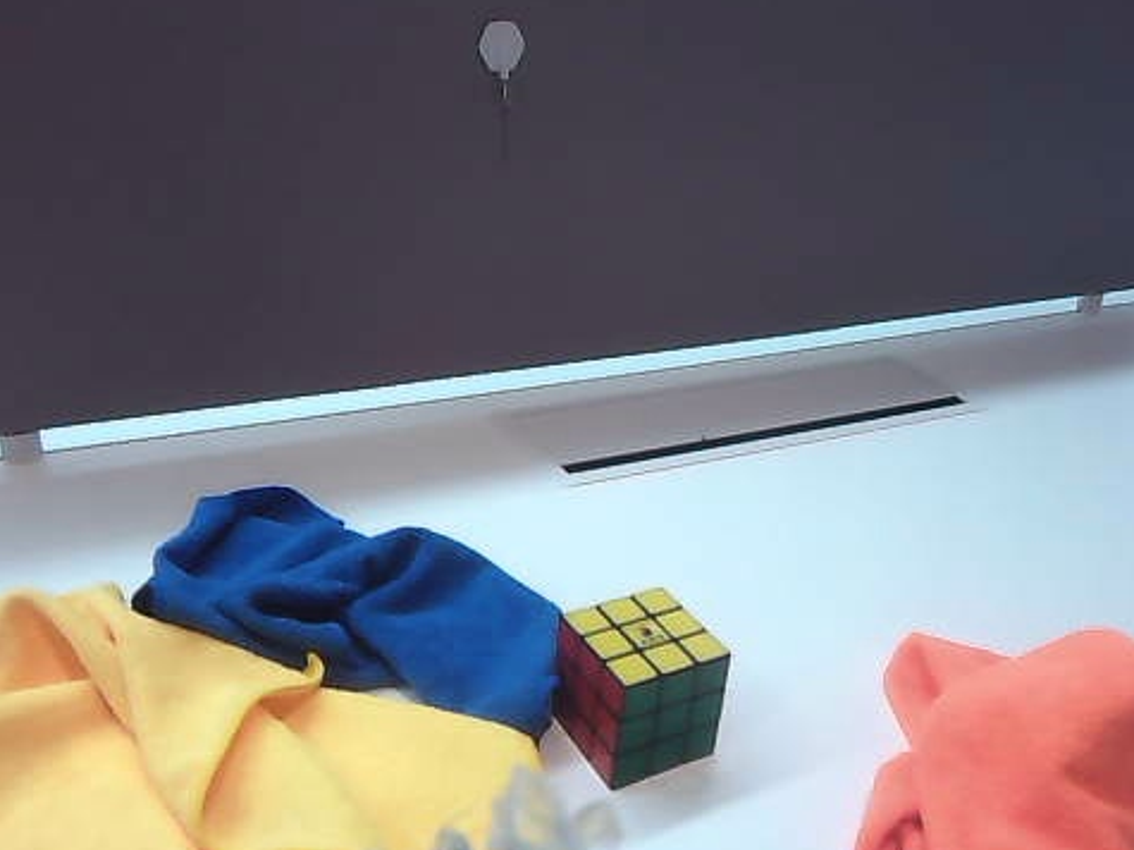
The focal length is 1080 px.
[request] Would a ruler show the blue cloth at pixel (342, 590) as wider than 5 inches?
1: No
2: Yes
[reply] 1: No
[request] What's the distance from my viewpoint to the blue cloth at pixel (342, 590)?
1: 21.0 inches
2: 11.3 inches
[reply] 1: 21.0 inches
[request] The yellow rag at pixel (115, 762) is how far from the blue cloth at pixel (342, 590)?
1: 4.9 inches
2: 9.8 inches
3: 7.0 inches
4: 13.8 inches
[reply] 1: 4.9 inches
